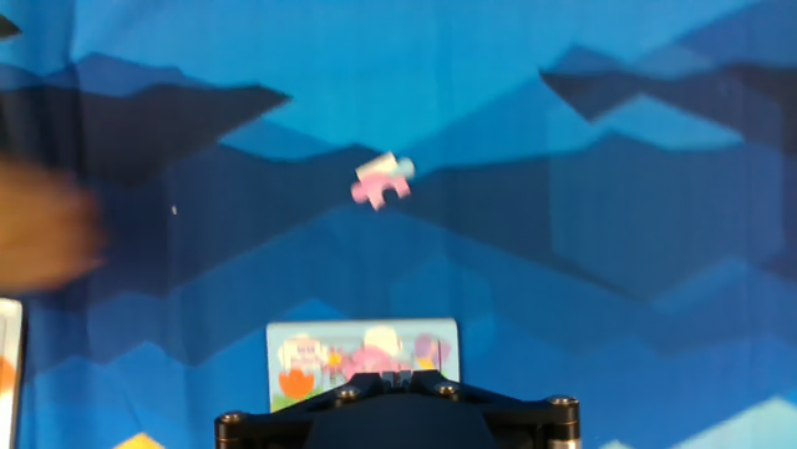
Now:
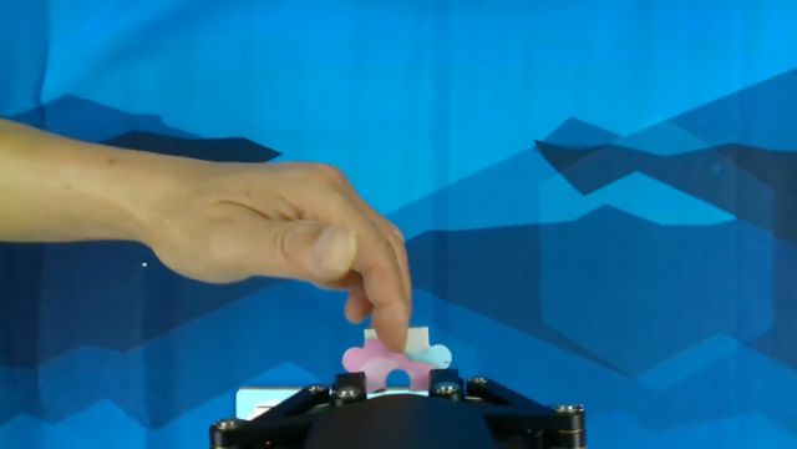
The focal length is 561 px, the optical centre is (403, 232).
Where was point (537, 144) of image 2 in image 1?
[541, 74]
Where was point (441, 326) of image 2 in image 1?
[455, 257]
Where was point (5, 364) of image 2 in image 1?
[54, 310]
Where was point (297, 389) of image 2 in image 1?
[322, 321]
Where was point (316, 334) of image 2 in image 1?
[338, 270]
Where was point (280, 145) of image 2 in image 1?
[291, 89]
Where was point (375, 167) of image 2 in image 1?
[385, 107]
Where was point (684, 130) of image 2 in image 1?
[688, 52]
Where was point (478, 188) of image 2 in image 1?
[486, 122]
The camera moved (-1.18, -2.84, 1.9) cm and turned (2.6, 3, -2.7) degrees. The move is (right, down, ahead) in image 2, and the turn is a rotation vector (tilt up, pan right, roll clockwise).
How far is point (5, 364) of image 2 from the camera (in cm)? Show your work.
In image 1: (54, 310)
Lens distortion: small
With the camera's turn undone = (54, 310) rotated by (-2.6, -3, 2.7) degrees = (5, 321)
Disparity in y = 321 - 364 = -43 px
Pixels from centre = 321 - 232 = 89 px
Depth = (focal length * move down - pixels from centre * move ahead) / disparity = (561 * (-2.84) - 89 * 1.9) / (-43) = (-1593.24 - 169.1) / (-43) = -1762.34 / (-43) = 41.0 cm
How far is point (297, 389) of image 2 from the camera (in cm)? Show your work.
In image 1: (322, 321)
Lens distortion: small
With the camera's turn undone = (322, 321) rotated by (-2.6, -3, 2.7) degrees = (286, 344)
Disparity in y = 344 - 389 = -45 px
Pixels from centre = 344 - 232 = 112 px
Depth = (focal length * move down - pixels from centre * move ahead) / disparity = (561 * (-2.84) - 112 * 1.9) / (-45) = (-1593.24 - 212.8) / (-45) = -1806.04 / (-45) = 40.1 cm
